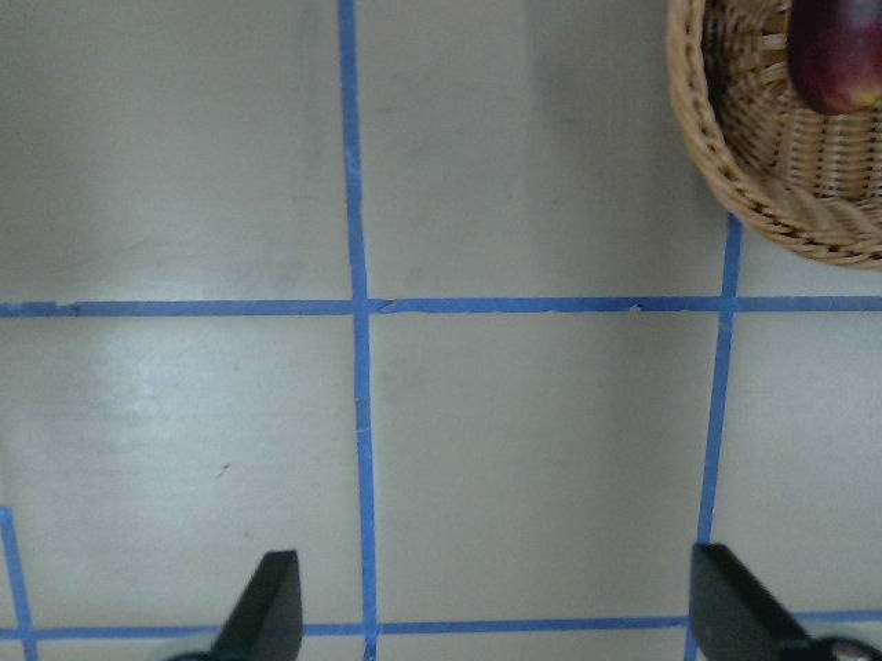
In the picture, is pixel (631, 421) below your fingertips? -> No.
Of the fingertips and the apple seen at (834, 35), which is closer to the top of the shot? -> The apple seen at (834, 35) is nearer the top of the shot than the fingertips.
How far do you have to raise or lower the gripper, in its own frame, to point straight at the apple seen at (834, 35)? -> Move 19.0 cm up.
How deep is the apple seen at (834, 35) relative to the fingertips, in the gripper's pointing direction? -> Still 18.8 cm.
